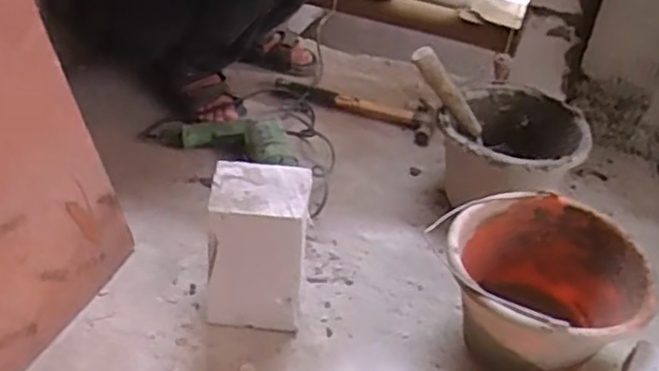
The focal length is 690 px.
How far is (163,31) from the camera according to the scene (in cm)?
123.7

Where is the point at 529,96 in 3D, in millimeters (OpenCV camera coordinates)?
(342, -152, 1179)

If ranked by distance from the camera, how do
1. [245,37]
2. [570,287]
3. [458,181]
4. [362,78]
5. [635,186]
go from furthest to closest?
[362,78], [635,186], [245,37], [458,181], [570,287]

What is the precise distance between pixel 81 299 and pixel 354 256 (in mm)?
388

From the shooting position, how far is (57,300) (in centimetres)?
86.5

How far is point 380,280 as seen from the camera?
1002mm

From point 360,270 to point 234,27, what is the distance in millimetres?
440

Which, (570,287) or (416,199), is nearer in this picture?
(570,287)

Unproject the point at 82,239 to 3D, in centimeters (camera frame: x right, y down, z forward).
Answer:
(-32.0, 7.0, 89.4)

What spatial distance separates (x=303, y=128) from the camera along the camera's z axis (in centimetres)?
128.1

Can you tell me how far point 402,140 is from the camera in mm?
1299

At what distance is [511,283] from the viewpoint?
3.219 ft

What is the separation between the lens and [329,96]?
1.358m

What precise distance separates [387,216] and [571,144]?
0.323 metres

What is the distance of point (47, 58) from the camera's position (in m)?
0.853

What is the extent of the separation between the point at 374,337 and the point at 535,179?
1.092 feet

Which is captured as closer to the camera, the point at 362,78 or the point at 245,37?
the point at 245,37

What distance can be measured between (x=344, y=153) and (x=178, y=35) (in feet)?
1.185

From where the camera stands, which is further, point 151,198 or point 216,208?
point 151,198

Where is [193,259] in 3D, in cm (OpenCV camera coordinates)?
(-19.5, 10.5, 98.9)

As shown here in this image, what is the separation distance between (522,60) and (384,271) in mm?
550

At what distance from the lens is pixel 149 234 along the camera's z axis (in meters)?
1.034

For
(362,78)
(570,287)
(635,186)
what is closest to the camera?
(570,287)
